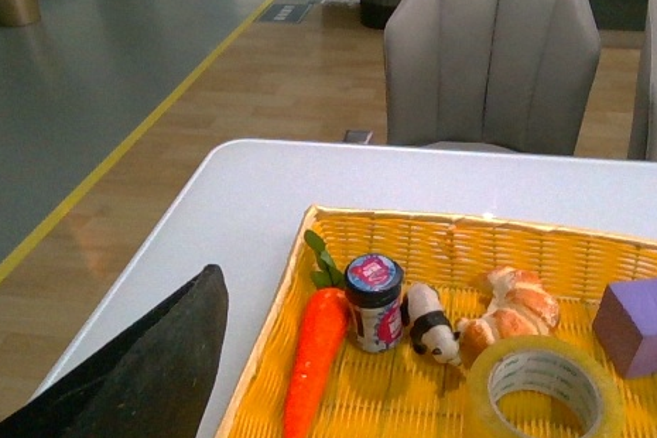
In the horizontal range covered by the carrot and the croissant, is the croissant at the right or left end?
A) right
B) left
A)
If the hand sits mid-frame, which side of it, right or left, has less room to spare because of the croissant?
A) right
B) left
A)
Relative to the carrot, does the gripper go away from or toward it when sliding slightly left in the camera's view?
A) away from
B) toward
B)
